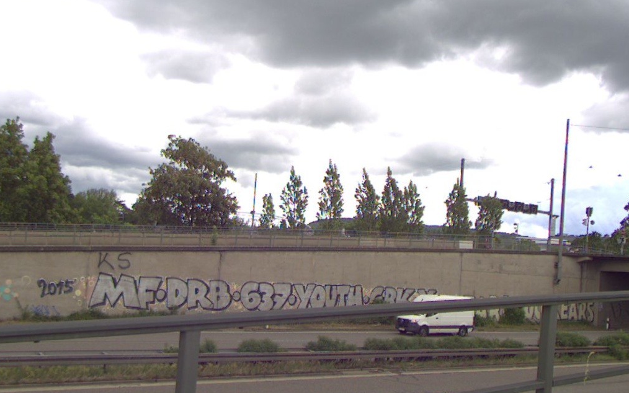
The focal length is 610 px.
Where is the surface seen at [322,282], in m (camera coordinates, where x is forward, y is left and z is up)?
(41.80, -0.53, -5.73)

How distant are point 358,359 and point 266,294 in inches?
612

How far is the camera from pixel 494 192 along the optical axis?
231 ft

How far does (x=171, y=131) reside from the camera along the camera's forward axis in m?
46.2

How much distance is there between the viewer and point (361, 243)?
43.9 m

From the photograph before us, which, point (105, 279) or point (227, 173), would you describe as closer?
point (105, 279)

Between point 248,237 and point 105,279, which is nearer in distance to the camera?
point 105,279

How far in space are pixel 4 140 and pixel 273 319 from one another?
21.2 m

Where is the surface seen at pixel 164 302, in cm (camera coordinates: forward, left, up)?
(3476, 882, -595)

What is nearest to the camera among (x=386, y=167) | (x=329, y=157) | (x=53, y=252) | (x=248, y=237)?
(x=53, y=252)

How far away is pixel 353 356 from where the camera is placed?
24.7 m

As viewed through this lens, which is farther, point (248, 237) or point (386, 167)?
point (386, 167)

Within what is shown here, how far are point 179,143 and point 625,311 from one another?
4905cm

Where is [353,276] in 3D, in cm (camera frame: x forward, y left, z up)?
(4351, -272, -551)

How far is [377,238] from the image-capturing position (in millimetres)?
53715

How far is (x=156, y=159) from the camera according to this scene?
155ft

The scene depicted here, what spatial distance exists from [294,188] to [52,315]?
34.1 m

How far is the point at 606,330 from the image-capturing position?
35.8m

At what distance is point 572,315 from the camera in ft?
193

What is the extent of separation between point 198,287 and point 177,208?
13.2 meters

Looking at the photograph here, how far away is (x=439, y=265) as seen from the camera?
48.9m

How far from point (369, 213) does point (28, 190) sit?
30.9 m

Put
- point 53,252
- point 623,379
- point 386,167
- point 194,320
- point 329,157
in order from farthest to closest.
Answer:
1. point 386,167
2. point 329,157
3. point 194,320
4. point 53,252
5. point 623,379
